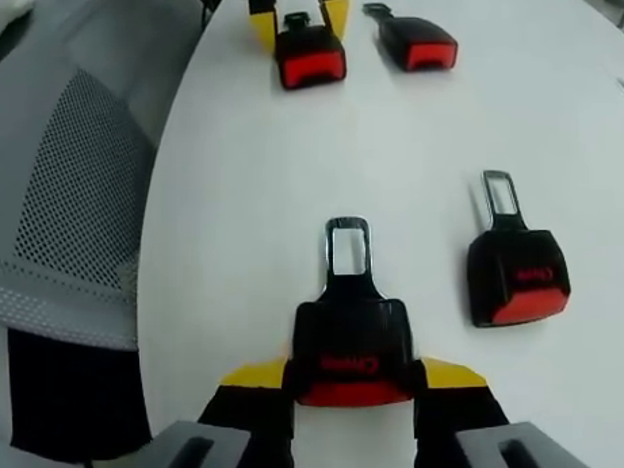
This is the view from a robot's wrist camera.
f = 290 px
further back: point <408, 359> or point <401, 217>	point <401, 217>
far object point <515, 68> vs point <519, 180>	point <515, 68>
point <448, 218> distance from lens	6 inches
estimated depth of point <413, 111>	8 inches
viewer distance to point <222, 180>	7 inches
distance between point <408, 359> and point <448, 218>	3 inches
